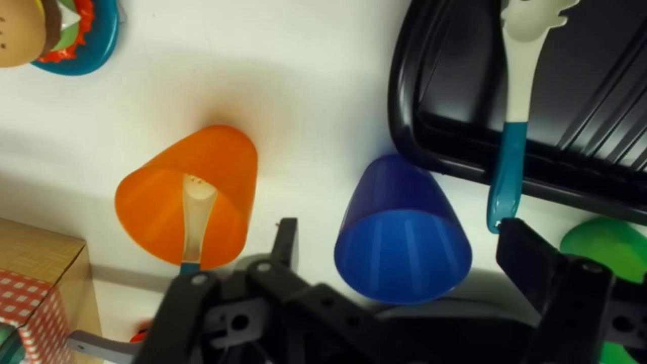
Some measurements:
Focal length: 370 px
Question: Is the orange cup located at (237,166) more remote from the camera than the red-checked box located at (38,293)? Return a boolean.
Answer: false

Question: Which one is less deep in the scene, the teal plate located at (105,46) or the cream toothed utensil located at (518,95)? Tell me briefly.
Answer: The cream toothed utensil is the nearer one.

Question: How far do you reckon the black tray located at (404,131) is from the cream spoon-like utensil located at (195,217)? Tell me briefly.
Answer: Just about 5.6 in.

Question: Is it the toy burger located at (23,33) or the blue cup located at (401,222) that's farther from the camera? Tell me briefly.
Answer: The blue cup is farther.

